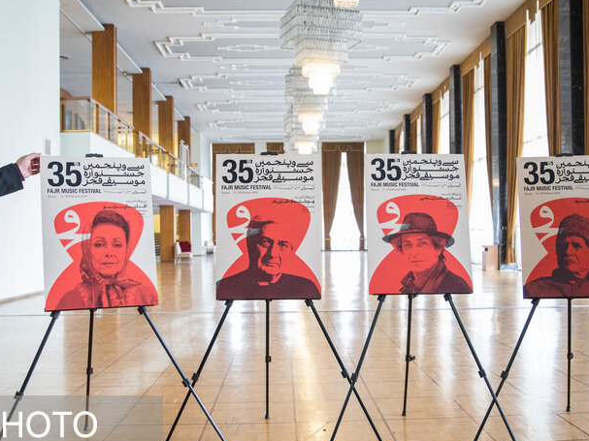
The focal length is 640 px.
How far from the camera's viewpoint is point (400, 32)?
49.5 feet

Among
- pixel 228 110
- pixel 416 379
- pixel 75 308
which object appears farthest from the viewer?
pixel 228 110

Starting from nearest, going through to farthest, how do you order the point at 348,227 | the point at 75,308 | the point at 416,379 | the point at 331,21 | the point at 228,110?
the point at 75,308 < the point at 416,379 < the point at 331,21 < the point at 228,110 < the point at 348,227

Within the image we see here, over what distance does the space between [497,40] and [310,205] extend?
13.1m

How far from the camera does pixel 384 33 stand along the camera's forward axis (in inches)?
591

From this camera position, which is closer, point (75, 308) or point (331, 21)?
point (75, 308)

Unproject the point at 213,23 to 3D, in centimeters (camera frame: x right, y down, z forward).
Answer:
(-179, -438, 1448)

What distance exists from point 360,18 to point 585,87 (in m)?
4.40

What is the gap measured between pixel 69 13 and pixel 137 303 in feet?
41.1

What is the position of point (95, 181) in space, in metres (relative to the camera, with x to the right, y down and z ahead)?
(-0.92, -0.18, 2.98)

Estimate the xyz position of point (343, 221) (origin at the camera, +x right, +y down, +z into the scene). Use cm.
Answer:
(231, 6, 2963)

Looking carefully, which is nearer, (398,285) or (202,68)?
(398,285)

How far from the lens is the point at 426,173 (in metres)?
3.20

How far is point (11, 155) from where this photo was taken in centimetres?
938

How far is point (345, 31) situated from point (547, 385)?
6674mm

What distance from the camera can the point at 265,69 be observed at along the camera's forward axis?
1794 cm

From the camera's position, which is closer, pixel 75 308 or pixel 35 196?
pixel 75 308

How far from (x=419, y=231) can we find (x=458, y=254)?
0.74ft

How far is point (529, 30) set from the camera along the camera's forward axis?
13.4 meters

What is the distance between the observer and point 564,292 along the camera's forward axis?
326 centimetres

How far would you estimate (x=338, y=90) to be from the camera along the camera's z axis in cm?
2045

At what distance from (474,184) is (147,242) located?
16.1m

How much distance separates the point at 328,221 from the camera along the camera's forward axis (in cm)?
2960
